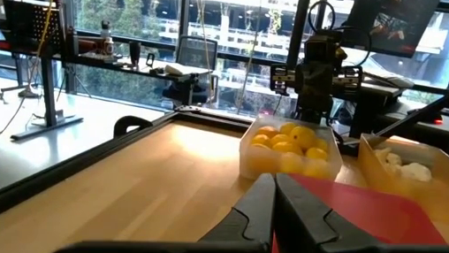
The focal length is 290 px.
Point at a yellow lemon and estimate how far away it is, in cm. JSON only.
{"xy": [291, 160], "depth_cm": 50.8}
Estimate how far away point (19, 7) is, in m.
2.049
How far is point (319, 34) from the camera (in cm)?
59.8
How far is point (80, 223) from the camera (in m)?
0.356
